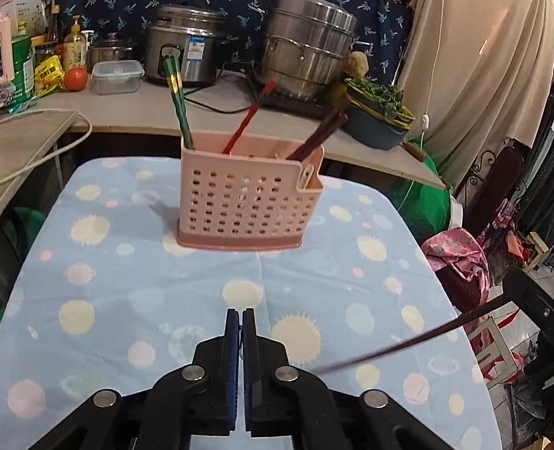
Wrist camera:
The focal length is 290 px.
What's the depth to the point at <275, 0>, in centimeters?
64.1 cm
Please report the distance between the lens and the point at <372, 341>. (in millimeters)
339 mm
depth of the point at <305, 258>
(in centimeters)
41.8 cm
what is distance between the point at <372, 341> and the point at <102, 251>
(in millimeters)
378 mm
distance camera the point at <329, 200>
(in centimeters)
56.4 cm
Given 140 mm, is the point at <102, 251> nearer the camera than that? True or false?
false
